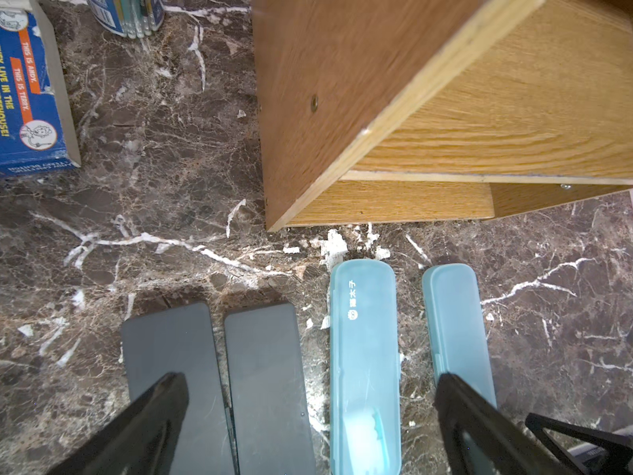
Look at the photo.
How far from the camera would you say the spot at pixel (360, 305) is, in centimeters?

The spot at pixel (360, 305) lies at roughly 28.8 centimetres from the camera.

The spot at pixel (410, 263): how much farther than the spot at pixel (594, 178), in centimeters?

The difference in camera distance, the spot at pixel (410, 263) minus the spot at pixel (594, 178), is 14.7 centimetres.

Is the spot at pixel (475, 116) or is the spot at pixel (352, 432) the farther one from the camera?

Ranking the spot at pixel (475, 116) and the spot at pixel (352, 432) by depth, the farther comes out as the spot at pixel (352, 432).

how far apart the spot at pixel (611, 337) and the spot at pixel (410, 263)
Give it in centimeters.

The direct distance between the spot at pixel (611, 337) and the spot at pixel (410, 263) works out to 40.9 centimetres.

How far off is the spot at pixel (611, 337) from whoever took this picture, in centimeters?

The spot at pixel (611, 337) has a depth from the camera of 45.6 centimetres.

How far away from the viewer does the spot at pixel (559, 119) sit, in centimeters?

The spot at pixel (559, 119) has a depth from the camera of 18.8 centimetres.

